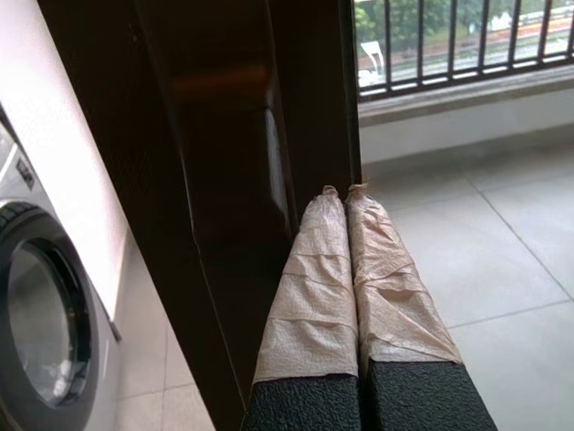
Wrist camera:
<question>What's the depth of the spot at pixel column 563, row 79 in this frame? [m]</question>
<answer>1.953 m.</answer>
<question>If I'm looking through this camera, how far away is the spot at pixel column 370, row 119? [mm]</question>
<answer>The depth is 1870 mm.</answer>
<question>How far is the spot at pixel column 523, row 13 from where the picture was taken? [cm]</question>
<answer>190.5 cm from the camera.</answer>
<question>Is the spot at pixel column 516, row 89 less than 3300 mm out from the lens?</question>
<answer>yep</answer>
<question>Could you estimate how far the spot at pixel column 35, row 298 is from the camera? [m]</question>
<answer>The depth is 0.952 m.</answer>
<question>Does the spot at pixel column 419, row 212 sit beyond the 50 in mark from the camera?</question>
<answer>yep</answer>
